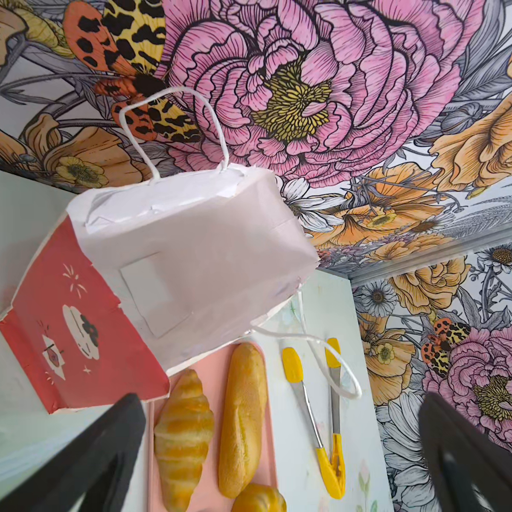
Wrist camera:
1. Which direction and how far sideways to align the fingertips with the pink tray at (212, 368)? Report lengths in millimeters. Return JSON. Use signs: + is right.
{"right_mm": -117}
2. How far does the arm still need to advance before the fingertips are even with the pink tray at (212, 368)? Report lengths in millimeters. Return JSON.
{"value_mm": 273}
